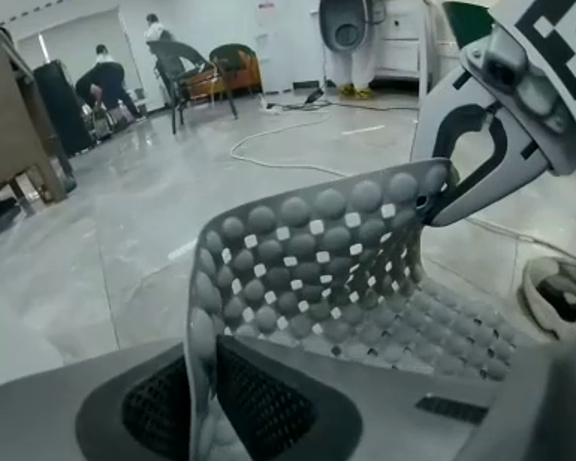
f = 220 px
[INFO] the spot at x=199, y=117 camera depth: 1.79 meters
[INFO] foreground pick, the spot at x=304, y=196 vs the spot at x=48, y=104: the spot at x=304, y=196
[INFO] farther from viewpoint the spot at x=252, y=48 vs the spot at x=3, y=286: the spot at x=252, y=48
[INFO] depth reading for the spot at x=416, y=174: 0.17 meters
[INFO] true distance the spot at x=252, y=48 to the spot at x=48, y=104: 2.89 meters
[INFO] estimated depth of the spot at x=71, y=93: 1.37 meters
